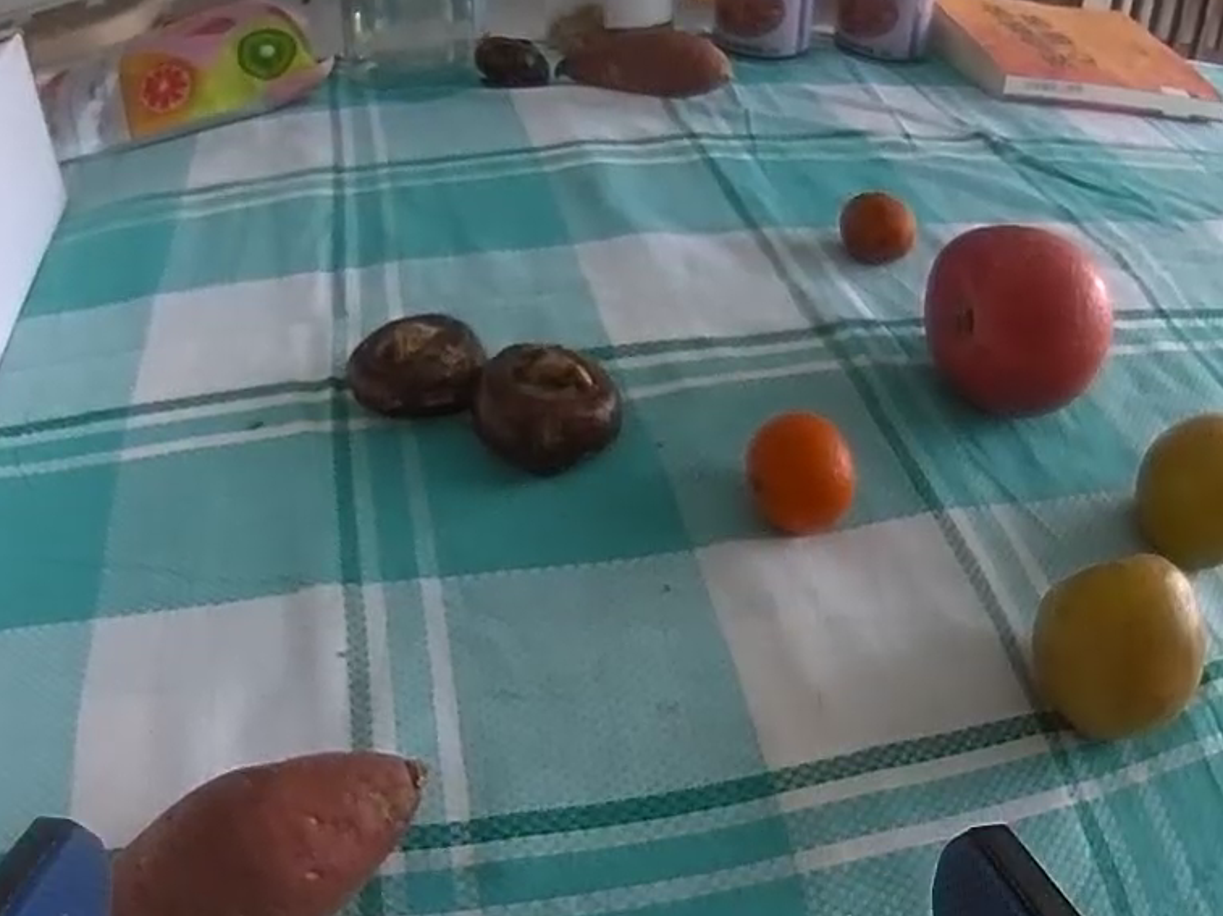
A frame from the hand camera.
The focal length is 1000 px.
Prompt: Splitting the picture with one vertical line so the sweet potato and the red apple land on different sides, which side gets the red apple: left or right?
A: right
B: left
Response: A

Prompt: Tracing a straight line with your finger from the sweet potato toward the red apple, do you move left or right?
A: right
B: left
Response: A

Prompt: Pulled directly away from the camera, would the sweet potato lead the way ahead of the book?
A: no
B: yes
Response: A

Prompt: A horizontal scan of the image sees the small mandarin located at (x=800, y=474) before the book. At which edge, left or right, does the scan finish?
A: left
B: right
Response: B

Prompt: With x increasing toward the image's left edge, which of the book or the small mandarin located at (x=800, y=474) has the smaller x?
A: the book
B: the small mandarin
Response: A

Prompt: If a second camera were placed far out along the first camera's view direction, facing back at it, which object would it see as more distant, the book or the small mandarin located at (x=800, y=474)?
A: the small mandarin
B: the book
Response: A

